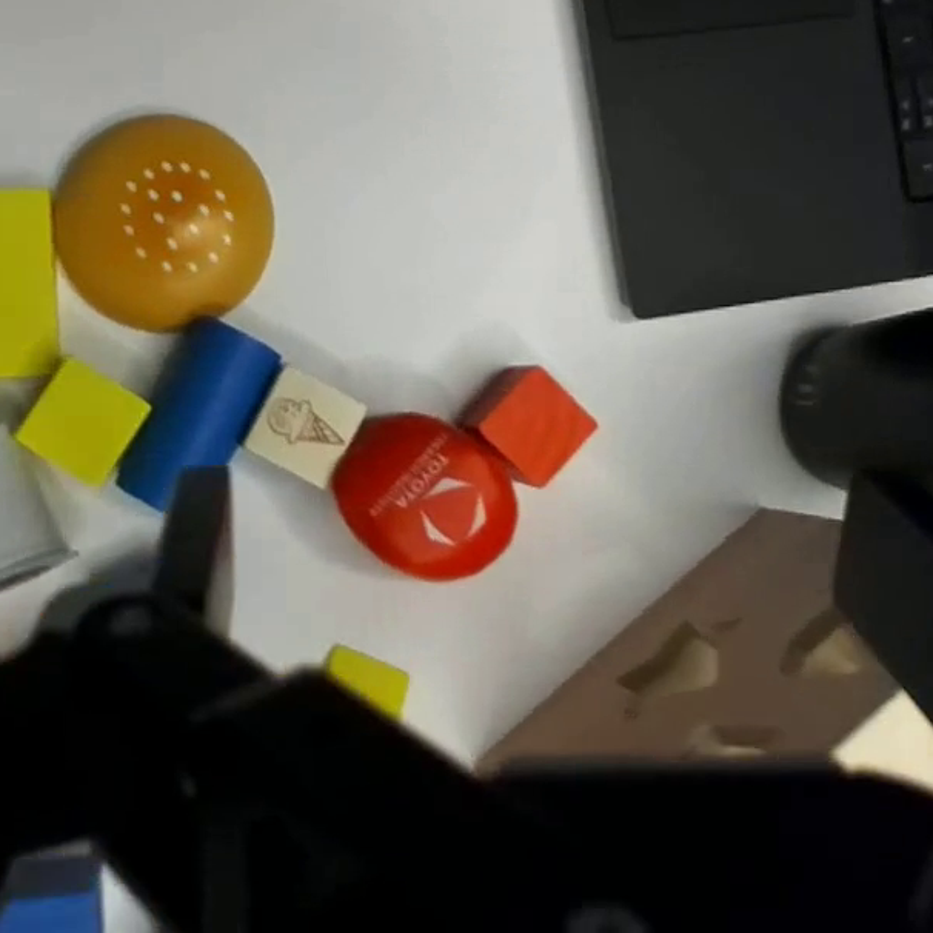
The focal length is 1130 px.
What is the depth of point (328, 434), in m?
0.36
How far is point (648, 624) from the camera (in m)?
0.40
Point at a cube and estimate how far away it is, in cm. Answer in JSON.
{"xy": [304, 428], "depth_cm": 36.3}
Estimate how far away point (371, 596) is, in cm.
39.3
